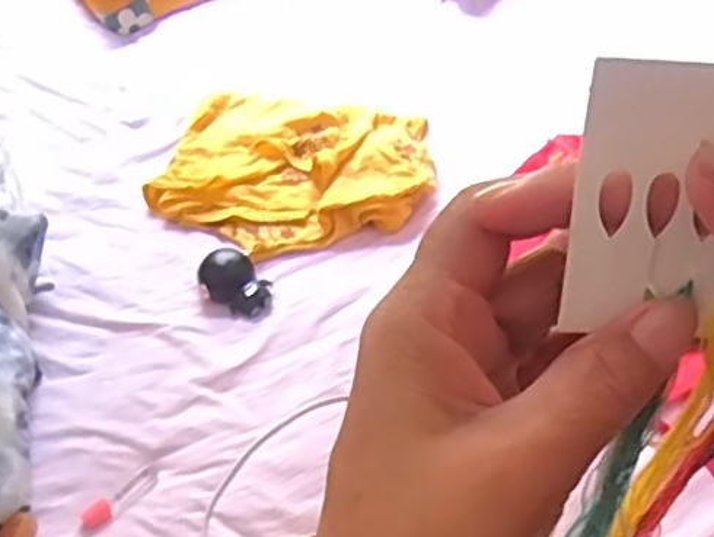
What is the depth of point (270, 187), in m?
1.06
